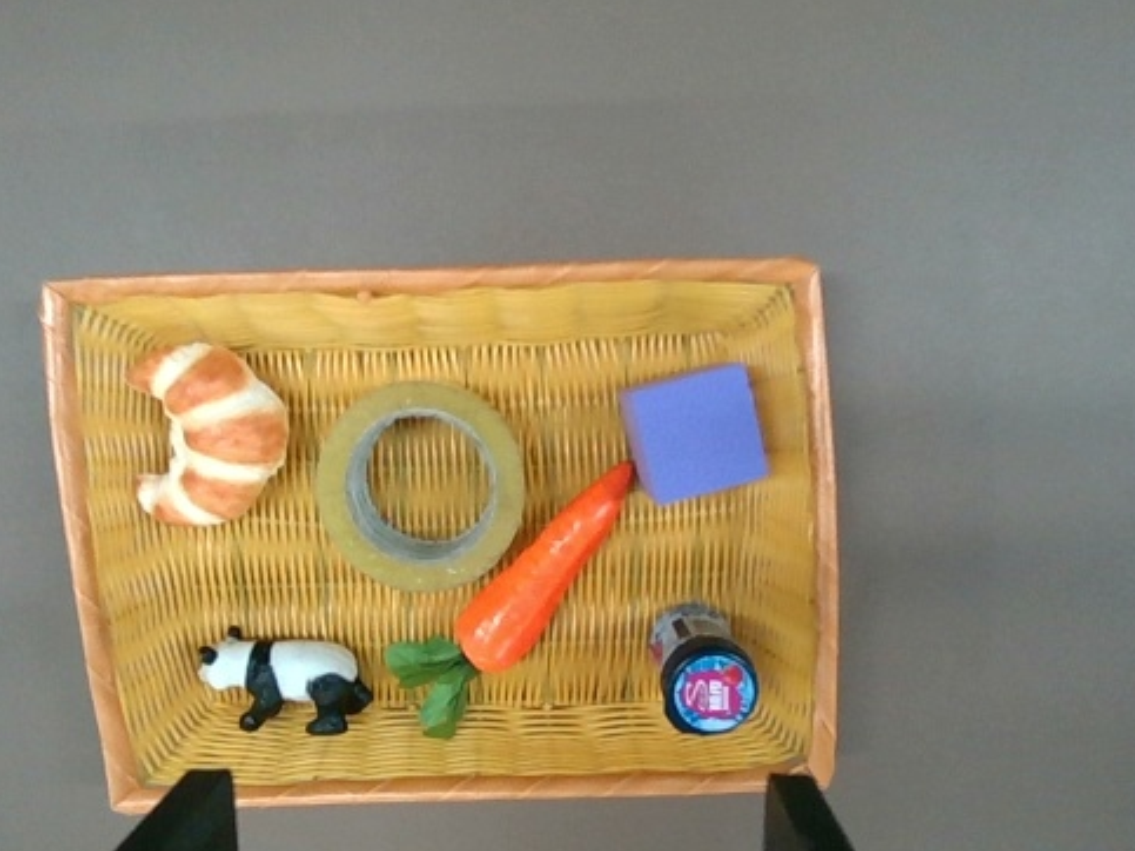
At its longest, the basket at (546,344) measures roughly 39.8 cm.
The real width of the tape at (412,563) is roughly 10.9 cm.
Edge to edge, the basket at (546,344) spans 27.9 cm.
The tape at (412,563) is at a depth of 48.9 cm.
